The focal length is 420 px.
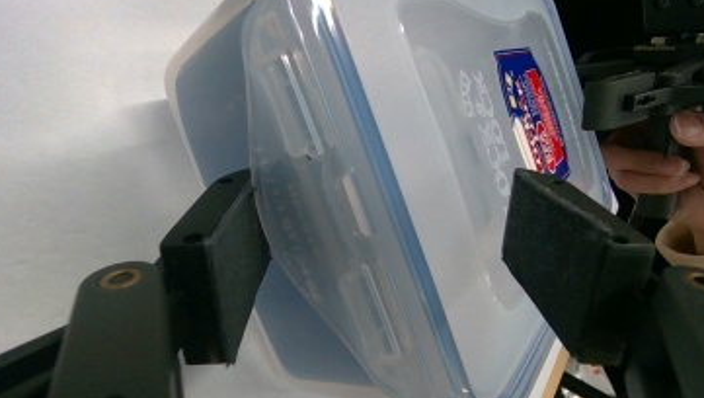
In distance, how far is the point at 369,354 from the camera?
78 millimetres

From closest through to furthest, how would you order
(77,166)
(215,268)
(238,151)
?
(215,268) → (238,151) → (77,166)

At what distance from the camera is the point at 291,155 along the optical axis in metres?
0.073

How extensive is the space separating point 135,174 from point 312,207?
0.237 ft

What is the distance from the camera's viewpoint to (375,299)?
7.4cm

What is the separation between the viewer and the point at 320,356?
0.103 m

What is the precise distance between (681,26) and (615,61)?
0.040 m

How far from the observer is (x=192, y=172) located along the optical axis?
0.133m

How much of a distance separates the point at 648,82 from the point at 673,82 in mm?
10

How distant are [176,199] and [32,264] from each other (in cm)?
3.9

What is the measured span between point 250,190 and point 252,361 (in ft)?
0.218

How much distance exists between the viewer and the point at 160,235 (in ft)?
0.394

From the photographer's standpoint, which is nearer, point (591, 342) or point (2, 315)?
point (591, 342)

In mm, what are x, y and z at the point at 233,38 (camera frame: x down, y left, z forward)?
(-30, 22, 79)

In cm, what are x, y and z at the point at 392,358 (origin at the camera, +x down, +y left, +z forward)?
(2.9, -0.8, 7.7)

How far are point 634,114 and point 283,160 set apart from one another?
0.645ft

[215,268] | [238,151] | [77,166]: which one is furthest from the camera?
[77,166]

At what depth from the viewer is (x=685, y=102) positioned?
0.657ft

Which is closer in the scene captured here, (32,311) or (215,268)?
(215,268)

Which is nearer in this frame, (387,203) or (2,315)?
(387,203)

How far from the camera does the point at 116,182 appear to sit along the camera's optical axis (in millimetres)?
116

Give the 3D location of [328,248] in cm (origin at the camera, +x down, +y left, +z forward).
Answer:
(0.9, 0.4, 7.5)

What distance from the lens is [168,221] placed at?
12.3 centimetres
